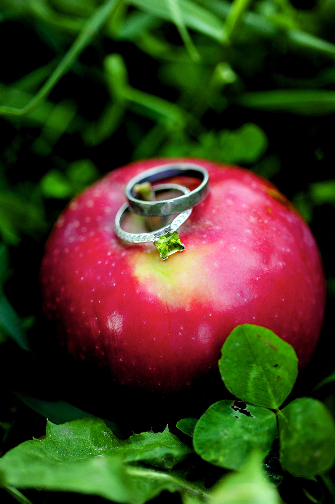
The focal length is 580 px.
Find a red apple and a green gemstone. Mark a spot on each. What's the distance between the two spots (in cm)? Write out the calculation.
Red apple: at (184, 286), depth ≈ 14.0 cm
Green gemstone: at (169, 244), depth ≈ 14.4 cm
Offset across the image ≈ 1.1 cm
Depth offset = 14.4 - 14.0 = 0.4 cm
Straight-line distance = sqrt(offset across the image^2 + depth offset^2) = sqrt(1.1^2 + 0.4^2) = 1.2 cm
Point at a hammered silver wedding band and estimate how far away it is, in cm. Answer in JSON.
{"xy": [172, 202], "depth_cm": 15.2}
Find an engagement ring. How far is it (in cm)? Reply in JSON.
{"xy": [160, 235], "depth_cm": 14.6}
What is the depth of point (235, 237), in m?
0.15
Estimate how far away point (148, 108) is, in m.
0.22
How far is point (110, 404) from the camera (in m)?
0.16
